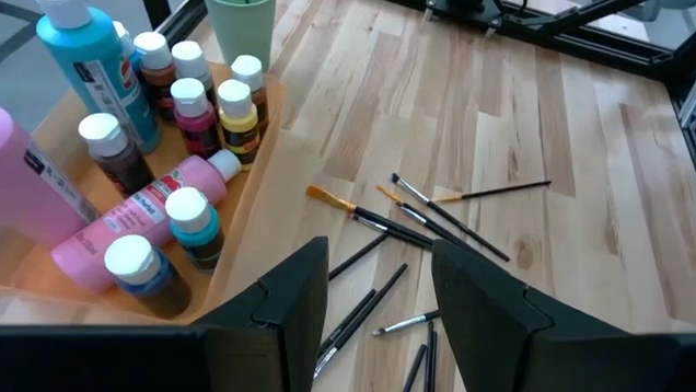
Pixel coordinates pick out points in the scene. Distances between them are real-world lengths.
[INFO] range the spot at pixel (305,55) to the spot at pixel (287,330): 490 millimetres
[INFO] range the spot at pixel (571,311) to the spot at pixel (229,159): 326 millimetres
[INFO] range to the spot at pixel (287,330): 62 millimetres
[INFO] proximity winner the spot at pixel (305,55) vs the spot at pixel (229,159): the spot at pixel (229,159)
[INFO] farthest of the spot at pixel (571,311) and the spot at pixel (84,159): the spot at pixel (84,159)
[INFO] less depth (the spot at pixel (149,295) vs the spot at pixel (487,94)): the spot at pixel (149,295)
